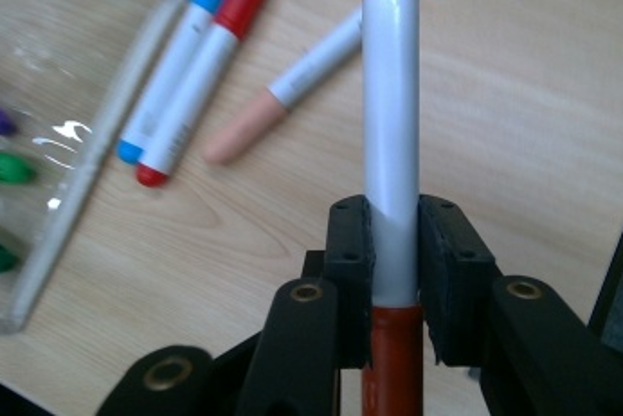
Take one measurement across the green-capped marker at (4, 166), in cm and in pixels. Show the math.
Actual size ≈ 1.5 cm
Opposite edges: (3, 183), (6, 154)
Size in the image = √((6 − 3)² + (183 − 154)²) = 29 px
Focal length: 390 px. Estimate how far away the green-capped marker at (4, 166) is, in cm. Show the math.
Distance = focal length × actual size ÷ size in the image = 390 × 1.5 ÷ 29 = 20.2 cm
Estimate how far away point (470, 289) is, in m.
0.075
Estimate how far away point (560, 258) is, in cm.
18.4
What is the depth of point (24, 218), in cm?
20.8
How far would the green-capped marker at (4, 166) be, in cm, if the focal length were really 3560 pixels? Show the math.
Distance = focal length × actual size ÷ size in the image = 3560 × 1.5 ÷ 29 = 184.1 cm
